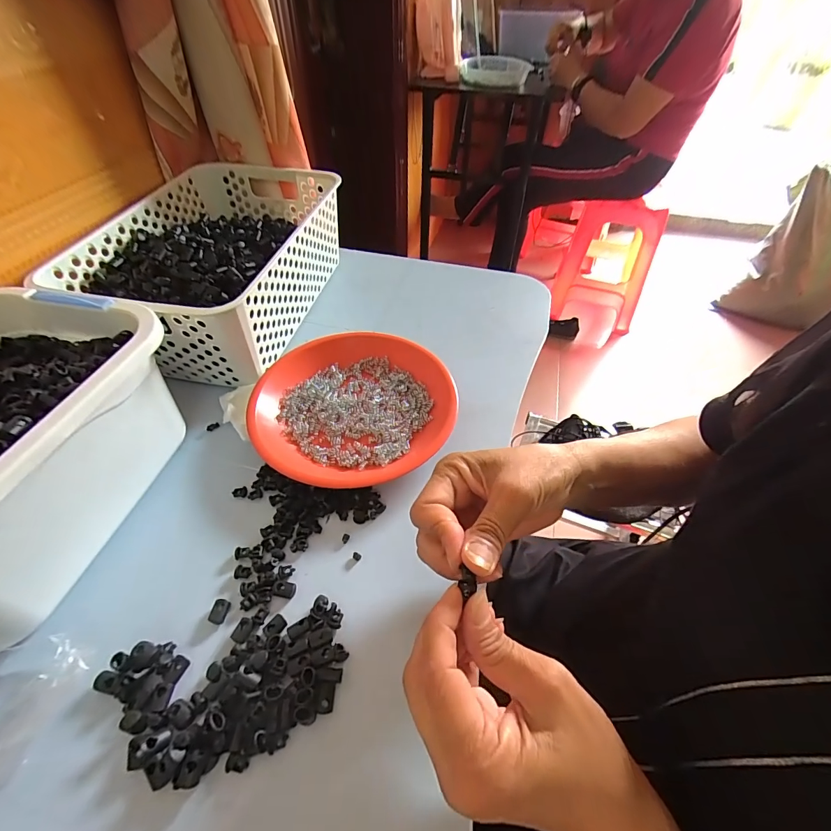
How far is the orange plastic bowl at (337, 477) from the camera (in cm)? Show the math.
Endpoints: (246, 409), (458, 409)
True size ≈ 21.0 cm
Apparent size = 458 − 246 = 212 px
Focal length ≈ 400 px
Distance = focal length × true size ÷ apparent size = 400 × 21.0 ÷ 212 = 39.6 cm
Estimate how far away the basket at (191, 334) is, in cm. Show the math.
Endpoints: (29, 274), (333, 274)
True size ≈ 36.4 cm
Apparent size = 333 − 29 = 304 px
Distance = focal length × true size ÷ apparent size = 400 × 36.4 ÷ 304 = 47.9 cm
